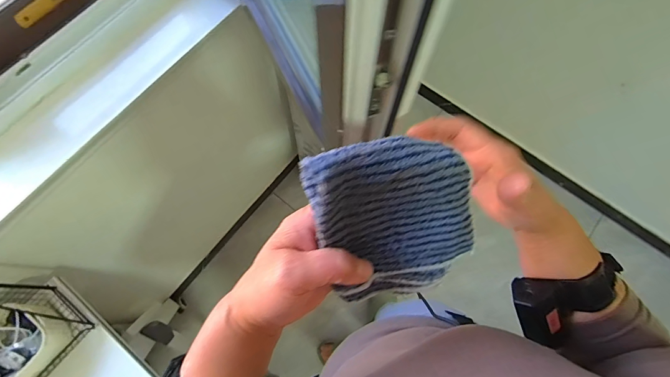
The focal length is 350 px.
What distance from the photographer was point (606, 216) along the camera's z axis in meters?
1.482

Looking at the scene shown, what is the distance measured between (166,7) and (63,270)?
2.035 ft

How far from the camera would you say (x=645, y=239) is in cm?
144.9

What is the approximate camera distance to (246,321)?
0.235 metres

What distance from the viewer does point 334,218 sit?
0.211 meters

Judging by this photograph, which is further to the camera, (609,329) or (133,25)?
(133,25)

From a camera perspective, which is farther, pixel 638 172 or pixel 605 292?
pixel 638 172

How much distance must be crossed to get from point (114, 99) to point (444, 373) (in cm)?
76.0

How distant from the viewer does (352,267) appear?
0.696ft

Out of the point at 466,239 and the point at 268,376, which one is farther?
the point at 268,376

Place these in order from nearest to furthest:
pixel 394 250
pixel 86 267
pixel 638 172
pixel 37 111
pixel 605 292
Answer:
1. pixel 394 250
2. pixel 605 292
3. pixel 37 111
4. pixel 86 267
5. pixel 638 172

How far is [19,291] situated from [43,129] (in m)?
0.289

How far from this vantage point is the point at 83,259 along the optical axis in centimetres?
86.2

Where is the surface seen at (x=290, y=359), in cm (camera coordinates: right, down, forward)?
(-16.7, 64.1, 130.2)

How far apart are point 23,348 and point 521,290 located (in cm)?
73.2

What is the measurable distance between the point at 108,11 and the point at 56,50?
0.358ft

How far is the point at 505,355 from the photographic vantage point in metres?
0.246

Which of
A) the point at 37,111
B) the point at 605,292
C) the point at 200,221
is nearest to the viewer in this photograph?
the point at 605,292

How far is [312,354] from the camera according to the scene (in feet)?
4.306

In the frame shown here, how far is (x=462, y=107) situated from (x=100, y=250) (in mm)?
1483

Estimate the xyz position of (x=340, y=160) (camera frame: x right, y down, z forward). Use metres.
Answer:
(0.003, -0.016, 0.200)

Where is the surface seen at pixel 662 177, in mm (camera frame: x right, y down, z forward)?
(1252, -42, 1326)

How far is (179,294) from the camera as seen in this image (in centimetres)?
130.4
